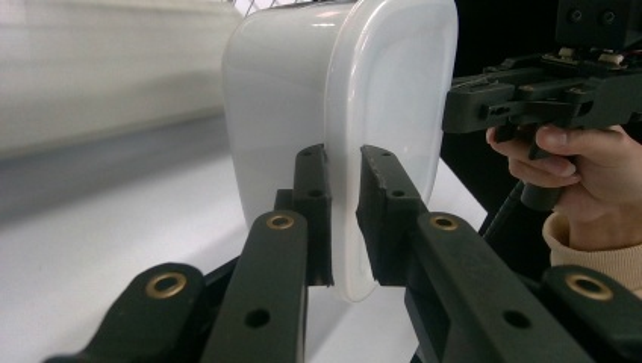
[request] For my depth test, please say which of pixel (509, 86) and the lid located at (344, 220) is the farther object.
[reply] Pixel (509, 86)
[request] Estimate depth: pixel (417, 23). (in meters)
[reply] 0.145m
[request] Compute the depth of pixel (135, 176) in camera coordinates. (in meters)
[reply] 0.249m
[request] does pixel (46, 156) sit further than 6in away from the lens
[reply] Yes
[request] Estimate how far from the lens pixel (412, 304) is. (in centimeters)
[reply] 8.0cm
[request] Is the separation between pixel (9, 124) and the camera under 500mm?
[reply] Yes
